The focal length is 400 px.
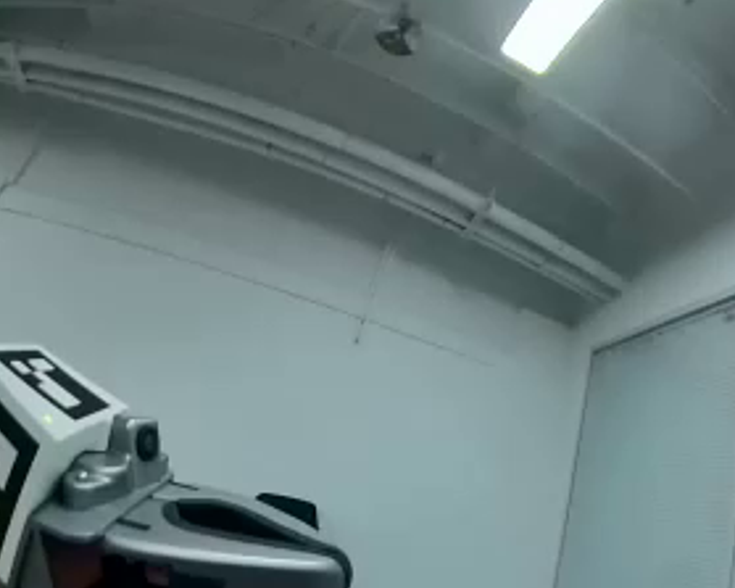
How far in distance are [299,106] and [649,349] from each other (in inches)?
98.32

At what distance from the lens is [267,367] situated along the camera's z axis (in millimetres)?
2165

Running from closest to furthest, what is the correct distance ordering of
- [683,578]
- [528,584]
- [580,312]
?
1. [683,578]
2. [528,584]
3. [580,312]

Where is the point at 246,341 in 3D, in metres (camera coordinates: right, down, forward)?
(-0.627, 0.220, 2.217)

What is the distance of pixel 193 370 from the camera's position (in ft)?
6.97

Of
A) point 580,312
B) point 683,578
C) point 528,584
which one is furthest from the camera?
point 580,312

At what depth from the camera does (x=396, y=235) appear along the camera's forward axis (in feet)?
8.46

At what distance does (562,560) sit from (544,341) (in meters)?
1.38

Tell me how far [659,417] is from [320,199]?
225.4 cm

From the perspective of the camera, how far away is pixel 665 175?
5.331 ft

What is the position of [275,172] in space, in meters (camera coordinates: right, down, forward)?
(-0.567, -0.728, 2.673)

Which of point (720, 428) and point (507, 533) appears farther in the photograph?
point (507, 533)

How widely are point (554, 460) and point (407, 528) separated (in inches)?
38.30

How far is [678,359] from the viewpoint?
1399mm

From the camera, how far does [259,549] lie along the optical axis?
148mm

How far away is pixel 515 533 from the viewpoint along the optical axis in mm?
1802

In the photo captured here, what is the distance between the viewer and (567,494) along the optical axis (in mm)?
1792

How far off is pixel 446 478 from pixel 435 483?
6.6cm

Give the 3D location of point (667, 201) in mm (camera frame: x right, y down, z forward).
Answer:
(1612, -668, 1931)

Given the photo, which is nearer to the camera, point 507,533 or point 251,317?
point 507,533

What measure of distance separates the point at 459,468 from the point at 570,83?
7.219ft

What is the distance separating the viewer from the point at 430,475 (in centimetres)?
194.9

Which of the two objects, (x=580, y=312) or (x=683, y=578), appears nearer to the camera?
(x=683, y=578)
